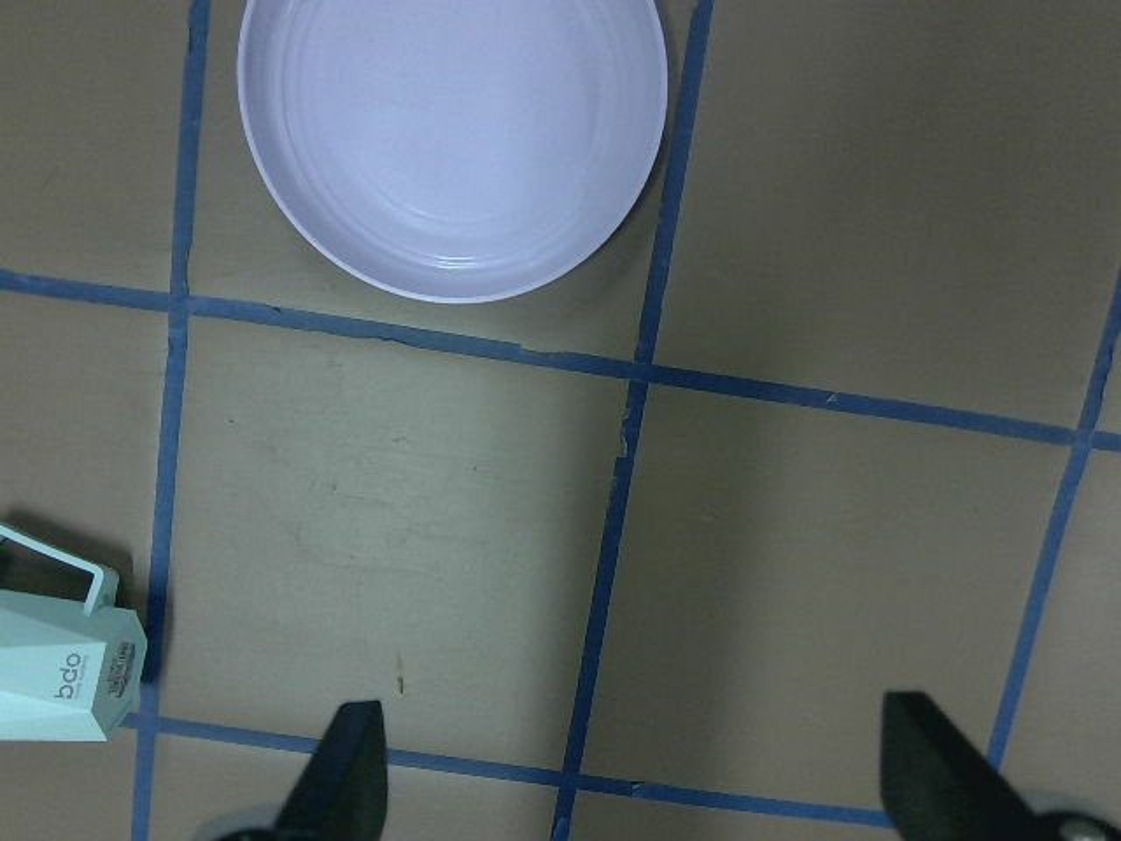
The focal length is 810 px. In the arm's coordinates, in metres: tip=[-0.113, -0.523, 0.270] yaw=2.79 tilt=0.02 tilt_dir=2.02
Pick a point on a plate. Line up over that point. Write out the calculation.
Plate: at (458, 148)
Going straight down, the gripper lands at: (583, 463)
Error right in the picture ≈ -0.059 m
Error up in the picture ≈ 0.163 m
Picture right, in the arm's axes = (cos(yaw), sin(yaw)) = (cos(2.79), sin(2.79)) = (-0.939, 0.344)
Picture up, in the arm's axes = (-sin(yaw), cos(yaw)) = (-0.344, -0.939)
Move = error right · picture right + error up · picture up = -0.059 · (-0.939, 0.344) + 0.163 · (-0.344, -0.939) = (-0.001, -0.173) m
New position = tip + move = (-0.113, -0.523) + (-0.001, -0.173) = (-0.114, -0.696) m
Length of the move = √((-0.001)² + (-0.173)²) = 0.173 m
Lined up before the move (within 0.02 m)? 0.173 ≥ 0.02, so no
